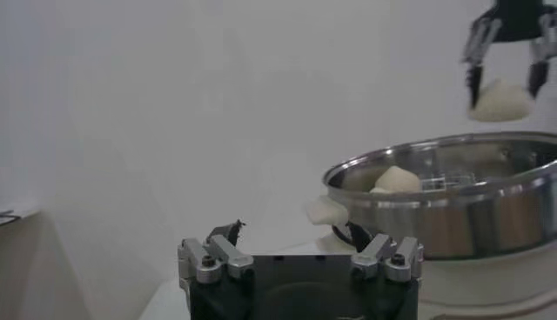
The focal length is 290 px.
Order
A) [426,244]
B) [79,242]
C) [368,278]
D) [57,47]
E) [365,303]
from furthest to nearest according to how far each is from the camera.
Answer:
[79,242], [57,47], [426,244], [368,278], [365,303]

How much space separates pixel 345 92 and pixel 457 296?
516 millimetres

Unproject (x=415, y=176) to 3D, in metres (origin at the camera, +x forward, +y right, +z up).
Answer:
(0.498, 0.237, -0.026)

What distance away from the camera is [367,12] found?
2.216 ft

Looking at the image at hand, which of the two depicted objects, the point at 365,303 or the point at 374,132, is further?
the point at 374,132

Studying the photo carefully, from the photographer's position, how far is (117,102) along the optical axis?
0.639 metres

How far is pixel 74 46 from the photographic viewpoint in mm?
613

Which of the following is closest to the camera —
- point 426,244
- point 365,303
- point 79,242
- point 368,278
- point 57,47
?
point 365,303

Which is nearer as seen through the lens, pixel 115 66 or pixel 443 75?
pixel 115 66

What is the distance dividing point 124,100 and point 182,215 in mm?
294

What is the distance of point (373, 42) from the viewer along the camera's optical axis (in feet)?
2.253

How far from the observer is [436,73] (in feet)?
2.344

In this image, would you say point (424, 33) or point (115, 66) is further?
point (424, 33)

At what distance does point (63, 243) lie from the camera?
2.193ft

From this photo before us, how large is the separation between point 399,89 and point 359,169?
33.4 cm

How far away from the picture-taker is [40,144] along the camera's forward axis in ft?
2.072

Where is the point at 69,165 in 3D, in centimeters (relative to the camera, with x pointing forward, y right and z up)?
(64.5, -48.0, -1.0)

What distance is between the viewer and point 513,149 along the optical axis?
0.397m

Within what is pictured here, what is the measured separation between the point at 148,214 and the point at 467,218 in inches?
25.50

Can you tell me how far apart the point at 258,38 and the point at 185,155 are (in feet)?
1.045

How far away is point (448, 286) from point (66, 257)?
78.9 cm

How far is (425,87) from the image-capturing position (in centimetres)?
71.6

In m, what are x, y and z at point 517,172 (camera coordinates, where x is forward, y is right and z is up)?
(0.399, 0.335, -0.016)
